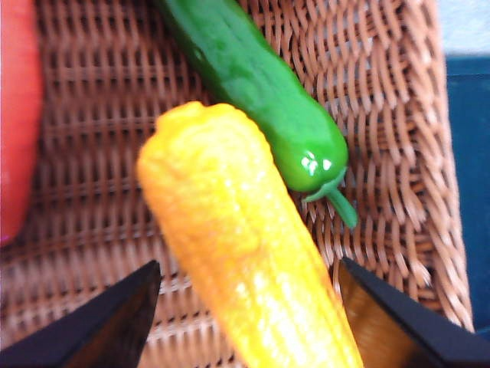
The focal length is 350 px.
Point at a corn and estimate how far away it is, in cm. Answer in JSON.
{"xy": [238, 253], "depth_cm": 11.2}
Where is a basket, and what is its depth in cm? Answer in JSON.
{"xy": [99, 152], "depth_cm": 14.9}
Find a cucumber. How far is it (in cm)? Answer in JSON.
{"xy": [260, 84], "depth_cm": 13.6}
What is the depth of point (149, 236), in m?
0.153
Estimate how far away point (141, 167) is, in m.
0.114
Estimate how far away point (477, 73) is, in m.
0.207
